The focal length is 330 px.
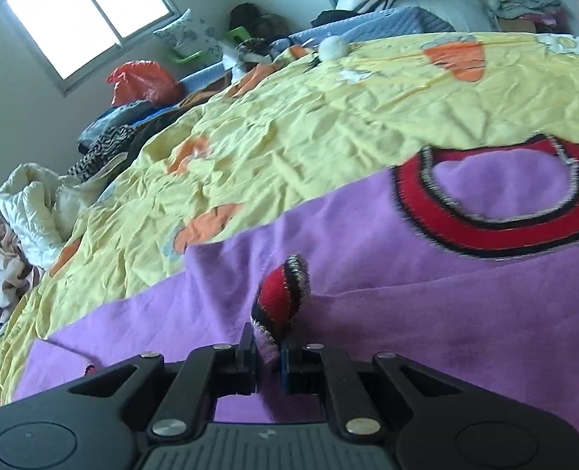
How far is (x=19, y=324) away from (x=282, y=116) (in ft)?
1.70

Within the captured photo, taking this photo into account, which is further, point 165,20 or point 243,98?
point 165,20

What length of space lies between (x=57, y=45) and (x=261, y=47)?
1.66 meters

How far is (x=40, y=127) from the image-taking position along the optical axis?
4.866 feet

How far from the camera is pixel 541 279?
0.13 metres

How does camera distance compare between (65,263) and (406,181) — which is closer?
(406,181)

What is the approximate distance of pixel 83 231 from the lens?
48.6 centimetres

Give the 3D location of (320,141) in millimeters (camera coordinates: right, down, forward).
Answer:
(33, -96, 328)

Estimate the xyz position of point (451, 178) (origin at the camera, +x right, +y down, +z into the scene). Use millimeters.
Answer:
(107, -38, 197)

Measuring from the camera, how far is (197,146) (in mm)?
468

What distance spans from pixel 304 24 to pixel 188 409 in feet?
9.19

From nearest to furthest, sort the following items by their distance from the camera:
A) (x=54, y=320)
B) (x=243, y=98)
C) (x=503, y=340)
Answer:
1. (x=503, y=340)
2. (x=54, y=320)
3. (x=243, y=98)

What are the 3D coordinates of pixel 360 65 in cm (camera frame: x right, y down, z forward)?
(11.0, -25.8, 44.8)

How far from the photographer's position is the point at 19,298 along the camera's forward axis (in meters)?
0.56

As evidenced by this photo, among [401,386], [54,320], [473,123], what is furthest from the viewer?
[54,320]

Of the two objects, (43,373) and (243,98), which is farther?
(243,98)

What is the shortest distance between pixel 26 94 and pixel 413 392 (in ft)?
7.38

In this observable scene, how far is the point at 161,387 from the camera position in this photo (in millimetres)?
75

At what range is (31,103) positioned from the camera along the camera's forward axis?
1412 mm

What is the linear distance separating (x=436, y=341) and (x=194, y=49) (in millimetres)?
2358

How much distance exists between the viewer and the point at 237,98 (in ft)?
1.95

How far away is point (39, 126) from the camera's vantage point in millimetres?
1480

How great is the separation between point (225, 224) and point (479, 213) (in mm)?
214
